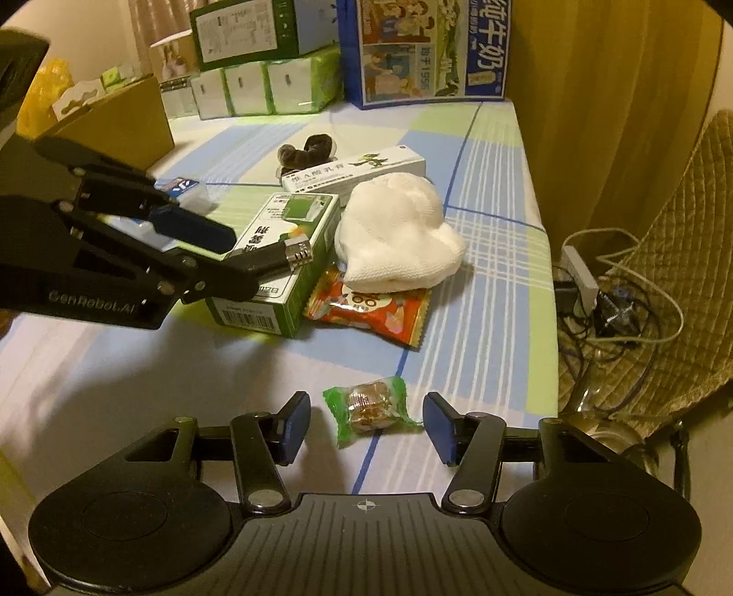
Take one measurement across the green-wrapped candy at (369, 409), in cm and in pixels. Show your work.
Real size ≈ 3.7 cm
Endpoints: (334, 418), (406, 400)
Size in the image = √((406 − 334)² + (418 − 400)²) = 74 px
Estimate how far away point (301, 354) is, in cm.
19.7
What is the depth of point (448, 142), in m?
0.37
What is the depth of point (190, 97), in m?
0.51
